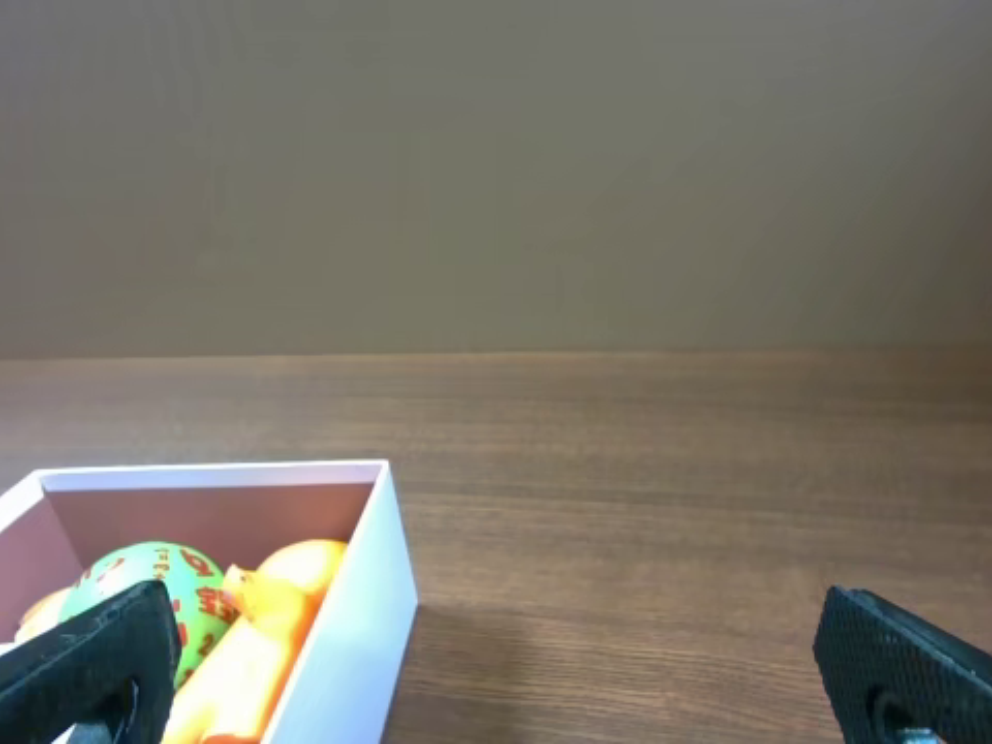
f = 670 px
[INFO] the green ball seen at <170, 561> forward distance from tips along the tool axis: 5.6 inches
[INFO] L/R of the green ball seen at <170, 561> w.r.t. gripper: left
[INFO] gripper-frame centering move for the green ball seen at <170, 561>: 5.6 inches left, 4.5 inches down
